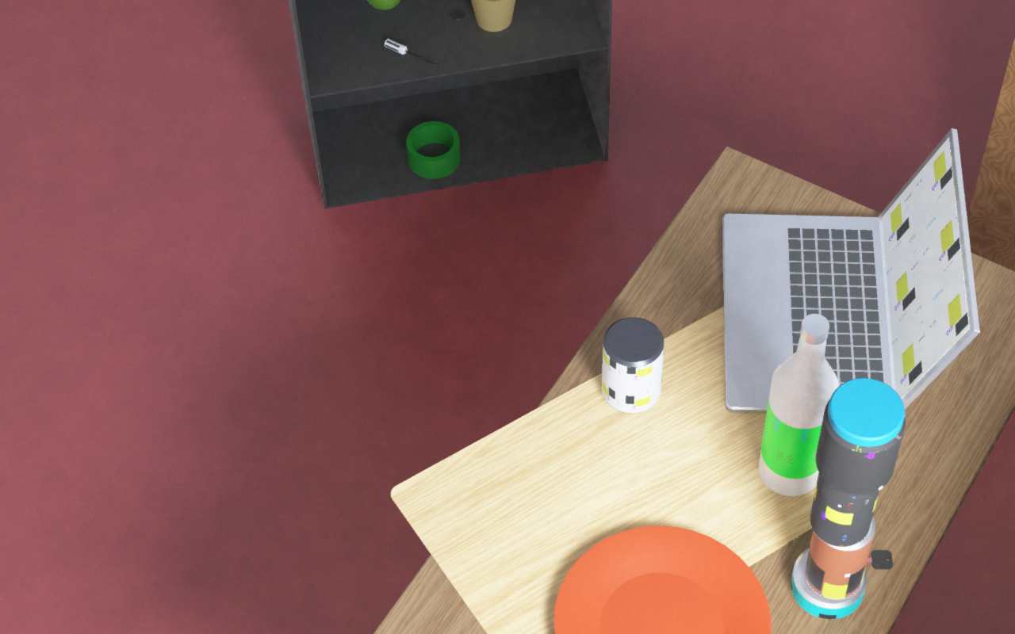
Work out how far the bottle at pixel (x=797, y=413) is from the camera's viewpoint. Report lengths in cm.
220 cm

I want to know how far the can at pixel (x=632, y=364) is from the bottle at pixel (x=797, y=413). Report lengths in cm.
23 cm

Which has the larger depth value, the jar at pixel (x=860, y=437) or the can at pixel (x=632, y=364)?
the can

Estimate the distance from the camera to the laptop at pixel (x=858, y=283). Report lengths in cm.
252 cm

